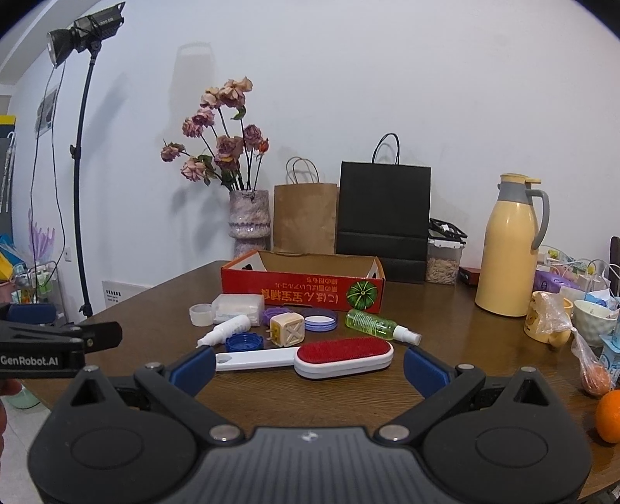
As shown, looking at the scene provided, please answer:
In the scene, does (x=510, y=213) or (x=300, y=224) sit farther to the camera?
(x=300, y=224)

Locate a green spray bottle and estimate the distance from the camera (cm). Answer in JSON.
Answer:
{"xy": [378, 326], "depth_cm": 43.5}

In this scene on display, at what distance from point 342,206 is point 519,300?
1.691 feet

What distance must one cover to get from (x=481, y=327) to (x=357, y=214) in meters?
0.44

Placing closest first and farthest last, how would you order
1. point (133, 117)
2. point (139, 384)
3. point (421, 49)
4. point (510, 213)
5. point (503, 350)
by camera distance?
point (139, 384), point (503, 350), point (510, 213), point (421, 49), point (133, 117)

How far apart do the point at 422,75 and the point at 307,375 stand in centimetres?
92.5

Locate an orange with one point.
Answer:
[609, 417]

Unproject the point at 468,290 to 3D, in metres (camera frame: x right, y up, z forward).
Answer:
(0.430, -0.029, 0.708)

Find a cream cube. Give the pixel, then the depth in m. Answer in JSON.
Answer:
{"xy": [287, 330], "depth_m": 0.403}

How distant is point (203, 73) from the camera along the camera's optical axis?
0.84 metres

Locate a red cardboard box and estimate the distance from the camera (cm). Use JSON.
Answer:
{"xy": [295, 289], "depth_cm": 55.4}

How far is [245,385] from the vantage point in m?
0.32

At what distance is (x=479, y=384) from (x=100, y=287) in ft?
5.36

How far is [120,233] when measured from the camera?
3.633ft

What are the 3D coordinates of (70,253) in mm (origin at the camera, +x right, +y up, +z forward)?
(-1406, 153, 1241)

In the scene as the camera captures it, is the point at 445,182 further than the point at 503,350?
Yes

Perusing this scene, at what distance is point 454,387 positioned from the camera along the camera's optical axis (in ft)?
0.24

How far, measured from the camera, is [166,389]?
7.1 cm

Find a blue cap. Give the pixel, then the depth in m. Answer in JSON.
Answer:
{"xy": [244, 343], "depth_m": 0.384}

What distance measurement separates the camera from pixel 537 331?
31.0 centimetres

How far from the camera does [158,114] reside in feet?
3.02

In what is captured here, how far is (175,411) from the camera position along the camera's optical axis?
61 millimetres

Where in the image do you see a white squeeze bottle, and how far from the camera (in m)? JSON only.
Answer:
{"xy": [229, 328], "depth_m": 0.411}
